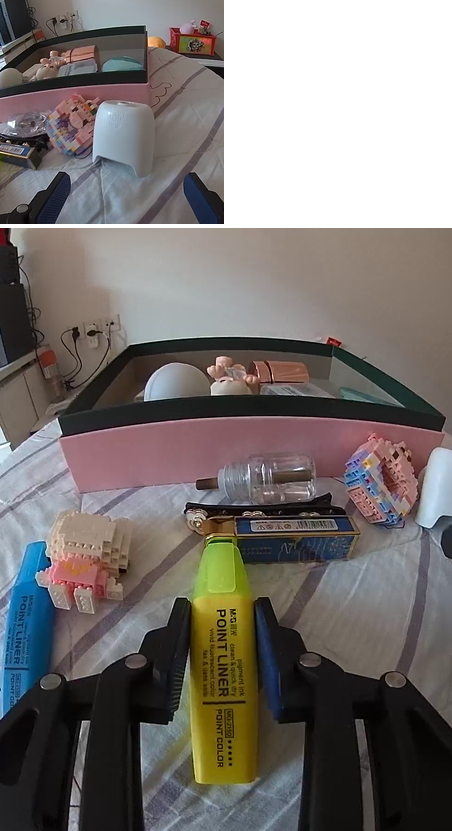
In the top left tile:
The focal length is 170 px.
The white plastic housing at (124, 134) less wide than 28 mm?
no
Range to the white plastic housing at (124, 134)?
Somewhere near 4.6 in.
